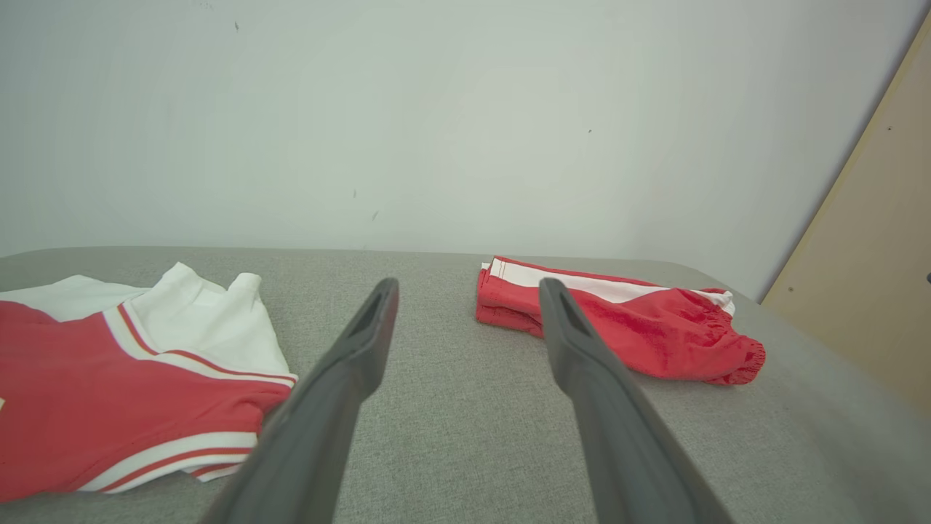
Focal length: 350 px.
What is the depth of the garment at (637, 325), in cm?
33.0
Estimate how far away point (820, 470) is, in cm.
28.3
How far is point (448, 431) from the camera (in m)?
0.24
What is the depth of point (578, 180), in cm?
64.7
